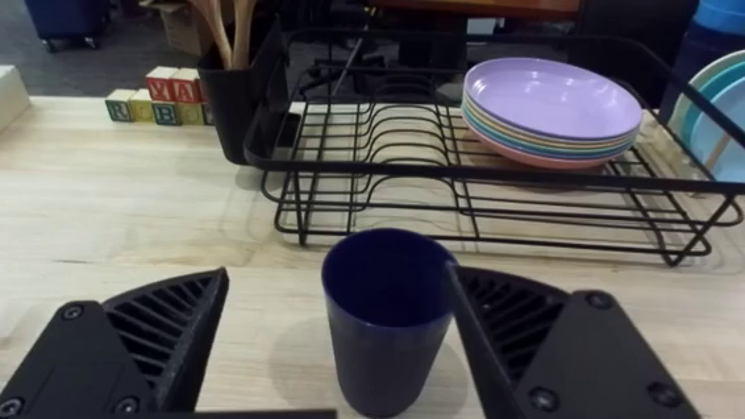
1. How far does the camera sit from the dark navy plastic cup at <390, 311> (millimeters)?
Somewhere near 323 mm.
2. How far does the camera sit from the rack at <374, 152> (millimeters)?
Somewhere near 546 mm.
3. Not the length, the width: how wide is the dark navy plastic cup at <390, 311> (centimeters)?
I'd estimate 5.9 cm.
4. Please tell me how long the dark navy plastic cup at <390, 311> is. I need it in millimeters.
I'd say 117 mm.
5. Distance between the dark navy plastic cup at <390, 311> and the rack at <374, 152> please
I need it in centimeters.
My estimate is 26.5 cm.
